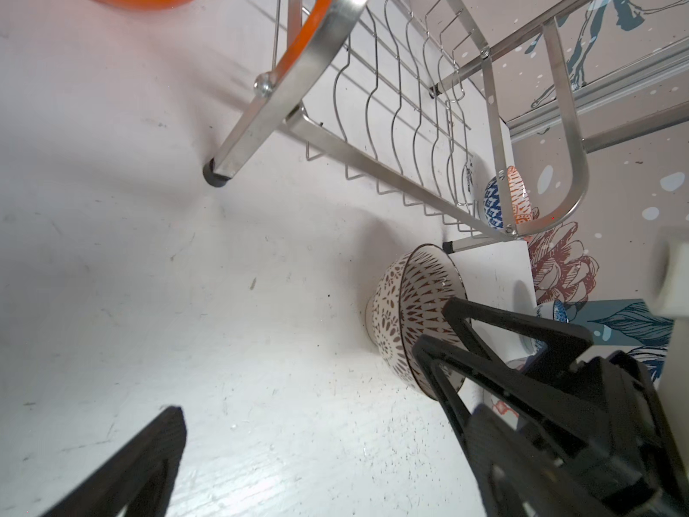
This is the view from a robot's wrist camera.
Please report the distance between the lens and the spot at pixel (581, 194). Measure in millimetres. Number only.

300

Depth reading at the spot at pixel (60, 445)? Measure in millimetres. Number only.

117

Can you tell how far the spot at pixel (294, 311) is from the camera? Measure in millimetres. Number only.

211

